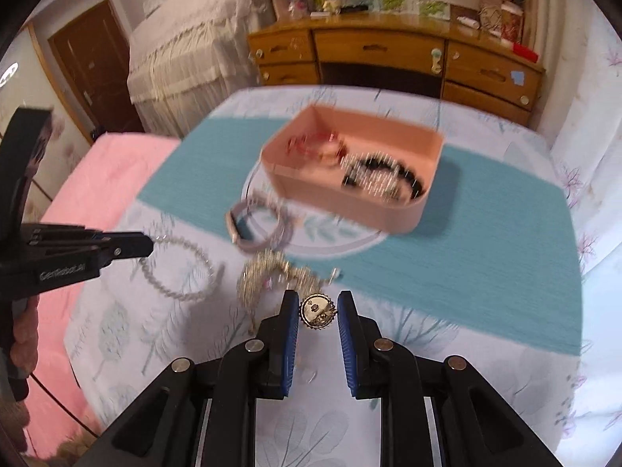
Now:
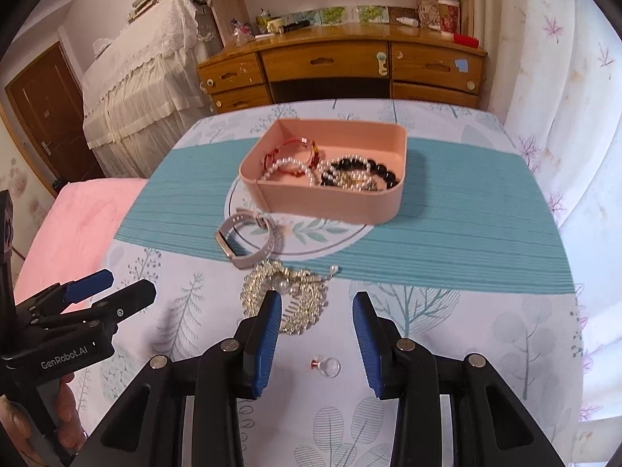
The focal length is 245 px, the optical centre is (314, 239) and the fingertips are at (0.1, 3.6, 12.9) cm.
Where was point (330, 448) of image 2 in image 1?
[286, 448]
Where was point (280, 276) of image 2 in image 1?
[279, 269]
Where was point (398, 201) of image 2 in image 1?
[419, 213]
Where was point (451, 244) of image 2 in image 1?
[464, 272]
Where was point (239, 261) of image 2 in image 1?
[243, 246]
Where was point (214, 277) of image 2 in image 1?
[218, 257]
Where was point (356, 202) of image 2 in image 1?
[374, 206]
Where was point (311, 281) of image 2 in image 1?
[309, 281]
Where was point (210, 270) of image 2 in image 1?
[215, 249]
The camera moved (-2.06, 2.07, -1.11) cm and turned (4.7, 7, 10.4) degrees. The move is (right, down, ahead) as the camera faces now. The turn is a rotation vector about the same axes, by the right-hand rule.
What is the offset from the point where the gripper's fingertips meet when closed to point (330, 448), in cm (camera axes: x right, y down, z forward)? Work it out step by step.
Match in image 1: (286, 448)
Lens distortion: too large to triangulate
Depth by eye ≈ 14.2 cm
Right of the camera ≈ 1.3 cm
Down from the camera ≈ 16.8 cm
Offset = (right, down, depth) - fingertips = (1.3, 16.8, 14.2) - (0.1, 3.6, 12.9) = (1.2, 13.2, 1.3) cm
Between the fingers? no
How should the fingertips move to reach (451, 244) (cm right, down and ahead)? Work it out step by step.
Match in image 1: (464, 272)
Lens distortion: large, but it mostly cancels out here
Corrected for the turn = (464, 272) rotated by (-4.7, -7, -10.4) degrees = (432, 266)
Shift in y = 266 - 244 = 22 px
Pixels from centre = 266 - 239 = 27 px
Depth = (focal length * move down - pixels from centre * move ahead) / shift = (245 * 2.07 - 27 * (-1.11)) / 22 = (507.15 - (-29.97)) / 22 = 537.12 / 22 = 24.4 cm
Right of the camera ≈ 15.4 cm
Down from the camera ≈ 0.6 cm
Offset = (right, down, depth) - fingertips = (15.4, 0.6, 24.4) - (0.1, 3.6, 12.9) = (15.3, -3.0, 11.5) cm
Between the fingers? no
